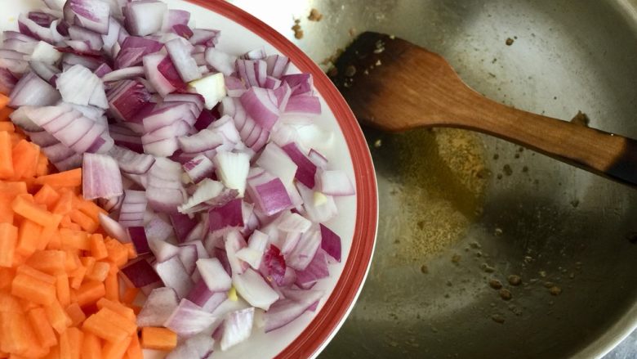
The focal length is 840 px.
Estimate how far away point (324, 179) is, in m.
0.379
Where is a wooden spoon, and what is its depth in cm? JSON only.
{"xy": [447, 100], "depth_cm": 44.8}
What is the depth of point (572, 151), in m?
0.410
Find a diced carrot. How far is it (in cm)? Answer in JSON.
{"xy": [34, 212], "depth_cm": 32.4}
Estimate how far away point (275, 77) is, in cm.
40.2
